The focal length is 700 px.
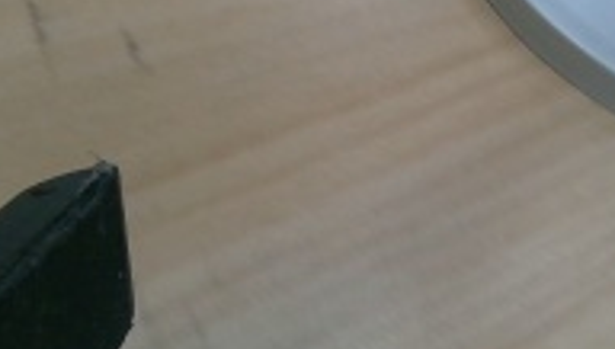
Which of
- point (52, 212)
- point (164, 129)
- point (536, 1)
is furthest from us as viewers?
point (536, 1)

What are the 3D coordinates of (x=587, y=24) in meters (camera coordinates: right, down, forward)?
(0.082, -0.044, 0.196)

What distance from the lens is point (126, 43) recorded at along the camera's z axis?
0.623ft

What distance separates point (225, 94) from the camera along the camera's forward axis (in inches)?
7.24

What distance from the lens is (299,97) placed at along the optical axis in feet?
0.609

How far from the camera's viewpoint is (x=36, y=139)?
0.564 feet

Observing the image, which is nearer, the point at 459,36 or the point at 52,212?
the point at 52,212

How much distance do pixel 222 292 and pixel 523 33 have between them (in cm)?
11.8

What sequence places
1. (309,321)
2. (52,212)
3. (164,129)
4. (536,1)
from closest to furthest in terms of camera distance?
(52,212)
(309,321)
(164,129)
(536,1)

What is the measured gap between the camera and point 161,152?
0.173 metres

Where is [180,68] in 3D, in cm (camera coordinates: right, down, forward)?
(-3.3, -2.8, 18.7)

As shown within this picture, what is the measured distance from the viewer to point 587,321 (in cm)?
15.8

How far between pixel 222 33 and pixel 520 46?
88 mm

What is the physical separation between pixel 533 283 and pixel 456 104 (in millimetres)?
54

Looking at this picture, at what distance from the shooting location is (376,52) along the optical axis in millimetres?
197

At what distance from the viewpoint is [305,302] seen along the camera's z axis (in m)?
0.155

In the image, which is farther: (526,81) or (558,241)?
(526,81)

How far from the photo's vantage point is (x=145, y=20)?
0.639 feet

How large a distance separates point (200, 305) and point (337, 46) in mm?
84

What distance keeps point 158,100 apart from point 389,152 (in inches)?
2.38

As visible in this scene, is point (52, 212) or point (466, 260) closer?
point (52, 212)

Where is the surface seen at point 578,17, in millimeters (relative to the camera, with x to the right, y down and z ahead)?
(80, -46, 197)

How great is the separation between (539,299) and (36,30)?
146mm
